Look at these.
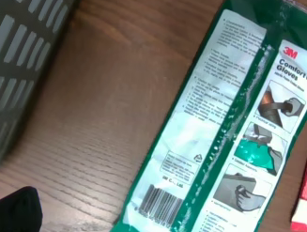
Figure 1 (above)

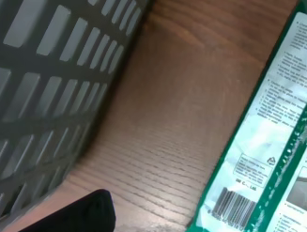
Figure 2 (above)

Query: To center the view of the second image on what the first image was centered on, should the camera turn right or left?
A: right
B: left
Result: A
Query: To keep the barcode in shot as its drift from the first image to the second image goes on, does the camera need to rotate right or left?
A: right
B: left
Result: A
